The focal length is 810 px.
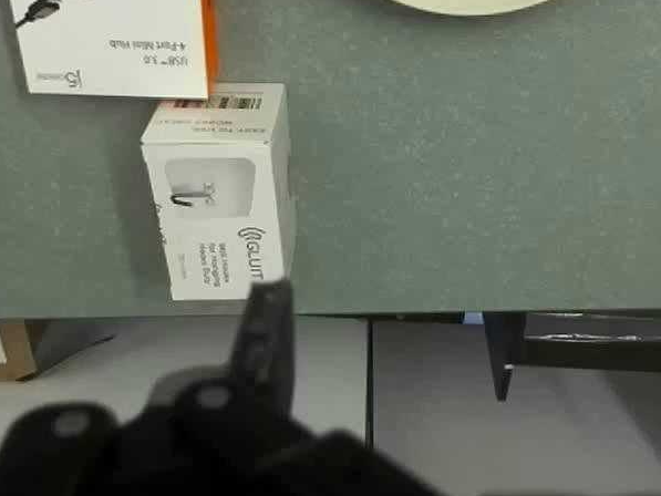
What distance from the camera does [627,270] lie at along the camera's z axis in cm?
68.8

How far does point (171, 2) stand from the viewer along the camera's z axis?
52.2cm

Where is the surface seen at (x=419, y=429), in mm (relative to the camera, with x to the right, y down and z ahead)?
(127, 259, 1175)

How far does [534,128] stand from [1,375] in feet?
2.437

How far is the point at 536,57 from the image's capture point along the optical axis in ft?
1.897

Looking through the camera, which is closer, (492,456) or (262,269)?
(262,269)

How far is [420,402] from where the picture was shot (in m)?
1.215

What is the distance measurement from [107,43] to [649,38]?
376 millimetres

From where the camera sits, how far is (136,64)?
1.801 feet

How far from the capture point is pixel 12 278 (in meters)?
0.722

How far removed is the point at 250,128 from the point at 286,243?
104mm

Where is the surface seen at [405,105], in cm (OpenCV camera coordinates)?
(5.7, -10.7, 60.6)

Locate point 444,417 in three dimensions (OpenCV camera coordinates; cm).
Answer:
(16.7, 24.7, 119.3)

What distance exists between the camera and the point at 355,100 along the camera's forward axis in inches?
23.79

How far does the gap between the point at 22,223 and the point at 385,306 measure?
1.042 ft

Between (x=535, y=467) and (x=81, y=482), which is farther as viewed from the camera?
(x=535, y=467)

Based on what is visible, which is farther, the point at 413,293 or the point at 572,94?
the point at 413,293

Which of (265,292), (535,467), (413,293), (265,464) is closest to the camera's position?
(265,464)

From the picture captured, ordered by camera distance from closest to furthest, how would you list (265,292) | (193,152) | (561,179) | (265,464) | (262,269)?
1. (265,464)
2. (265,292)
3. (193,152)
4. (262,269)
5. (561,179)

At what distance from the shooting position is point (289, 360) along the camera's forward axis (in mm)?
145

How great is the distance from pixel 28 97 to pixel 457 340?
0.864 meters

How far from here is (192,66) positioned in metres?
0.548

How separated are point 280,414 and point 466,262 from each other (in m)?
0.591
